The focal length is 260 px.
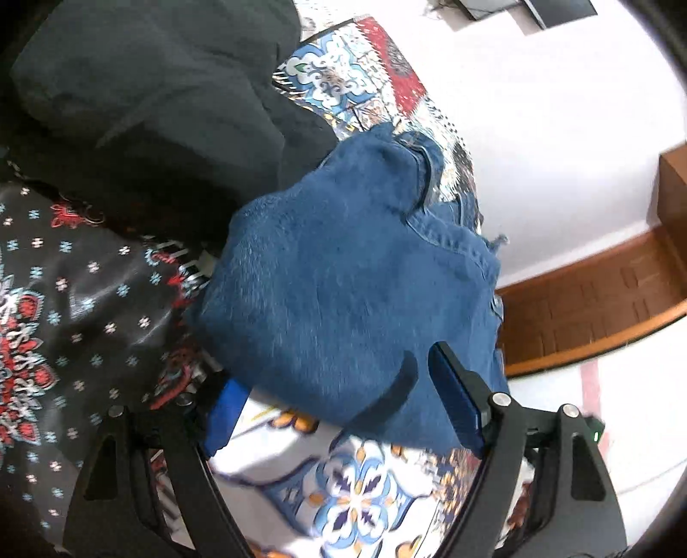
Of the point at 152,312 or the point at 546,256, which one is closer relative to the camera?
the point at 152,312

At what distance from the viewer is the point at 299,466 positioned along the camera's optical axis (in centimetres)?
10.0

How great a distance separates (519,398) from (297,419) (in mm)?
1303

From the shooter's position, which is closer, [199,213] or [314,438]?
[199,213]

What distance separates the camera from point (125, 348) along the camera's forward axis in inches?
3.79

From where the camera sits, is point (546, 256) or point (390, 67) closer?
point (390, 67)

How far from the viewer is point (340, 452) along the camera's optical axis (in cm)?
11.8

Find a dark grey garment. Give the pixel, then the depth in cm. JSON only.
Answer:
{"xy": [150, 99], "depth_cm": 5.3}

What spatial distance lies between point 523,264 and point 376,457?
2247mm

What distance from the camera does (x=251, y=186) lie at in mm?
87

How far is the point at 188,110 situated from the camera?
6.3 cm

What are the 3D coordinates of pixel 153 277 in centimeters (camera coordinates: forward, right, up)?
(11.7, -10.4, -0.1)

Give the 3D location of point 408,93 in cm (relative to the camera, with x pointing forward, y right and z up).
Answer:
(46.3, 14.1, 39.9)

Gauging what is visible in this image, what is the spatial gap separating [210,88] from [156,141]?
0.028 meters

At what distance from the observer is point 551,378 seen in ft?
2.874

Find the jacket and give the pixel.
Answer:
[344,292]

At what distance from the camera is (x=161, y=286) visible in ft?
0.395

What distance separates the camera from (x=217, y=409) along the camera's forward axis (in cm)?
6.7

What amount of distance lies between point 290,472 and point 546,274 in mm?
2313
